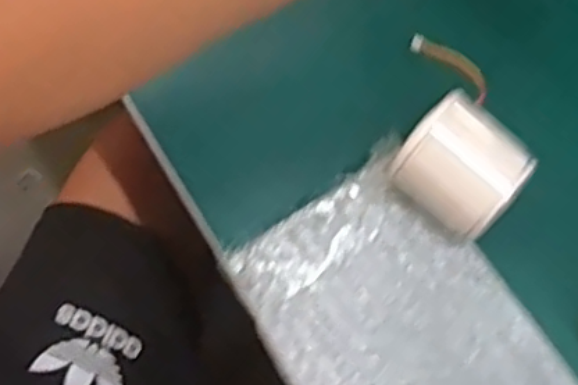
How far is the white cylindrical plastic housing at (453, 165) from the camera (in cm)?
43.8
